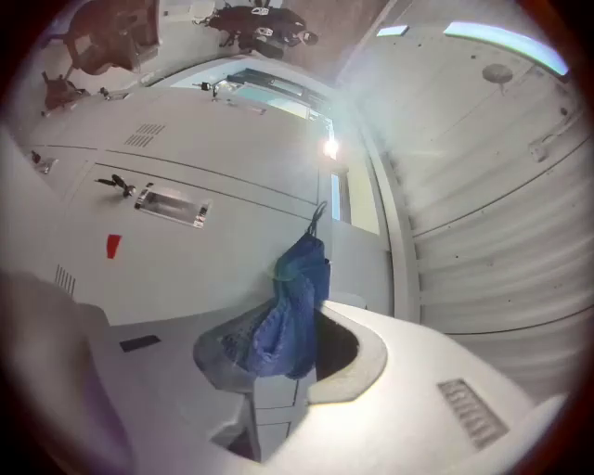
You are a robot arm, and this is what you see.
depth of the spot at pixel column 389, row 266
~0.879 m
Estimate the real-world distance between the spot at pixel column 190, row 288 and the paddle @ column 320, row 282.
I can't spot any paddle.
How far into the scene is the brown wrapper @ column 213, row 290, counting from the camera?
I can't tell, because I don't see any brown wrapper.
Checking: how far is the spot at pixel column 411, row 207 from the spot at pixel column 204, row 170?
~1.390 m
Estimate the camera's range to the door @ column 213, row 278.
~0.133 m
